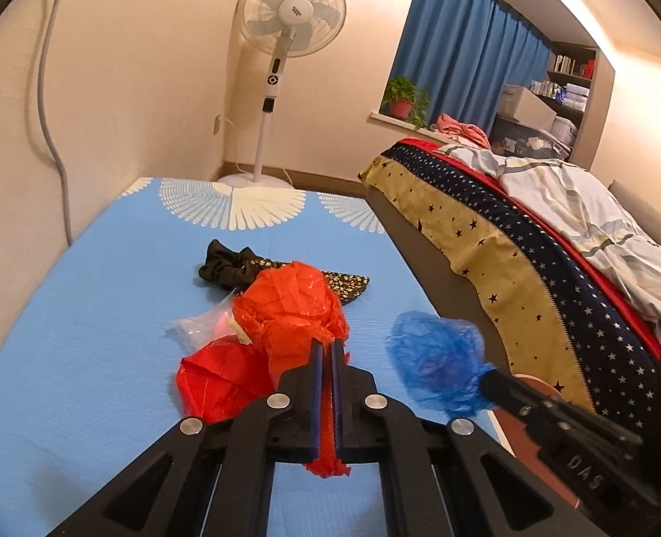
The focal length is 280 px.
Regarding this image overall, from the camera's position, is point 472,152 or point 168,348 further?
point 472,152

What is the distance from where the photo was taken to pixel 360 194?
156.3 centimetres

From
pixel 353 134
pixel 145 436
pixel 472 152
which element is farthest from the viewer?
pixel 353 134

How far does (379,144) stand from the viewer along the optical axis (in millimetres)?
1452

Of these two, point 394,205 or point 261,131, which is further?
point 261,131

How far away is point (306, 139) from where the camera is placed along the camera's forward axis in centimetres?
135.8

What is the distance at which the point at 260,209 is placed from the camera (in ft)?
1.396

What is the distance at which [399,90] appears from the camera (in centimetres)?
140.9

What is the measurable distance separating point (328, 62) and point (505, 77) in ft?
5.822

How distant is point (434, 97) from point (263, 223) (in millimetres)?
2133

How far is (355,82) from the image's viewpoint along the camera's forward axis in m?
1.208

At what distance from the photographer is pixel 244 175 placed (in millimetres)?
1305

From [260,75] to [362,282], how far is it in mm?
1301

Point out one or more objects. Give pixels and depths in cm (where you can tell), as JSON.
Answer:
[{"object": "clear plastic wrapper", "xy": [201, 326]}, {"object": "red plastic bag", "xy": [289, 312], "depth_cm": 15.0}, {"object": "blue table", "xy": [92, 326], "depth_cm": 17.7}, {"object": "black scrunchie", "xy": [223, 265], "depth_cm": 25.6}, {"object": "bed", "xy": [532, 253], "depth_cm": 40.0}, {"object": "standing fan", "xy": [278, 85], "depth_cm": 99.2}]

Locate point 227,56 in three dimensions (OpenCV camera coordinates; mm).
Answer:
(-408, -856, 831)

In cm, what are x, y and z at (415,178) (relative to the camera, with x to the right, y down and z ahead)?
(26.4, -28.0, 81.3)

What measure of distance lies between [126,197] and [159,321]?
0.279 metres

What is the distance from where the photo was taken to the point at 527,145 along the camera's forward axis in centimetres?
167.9
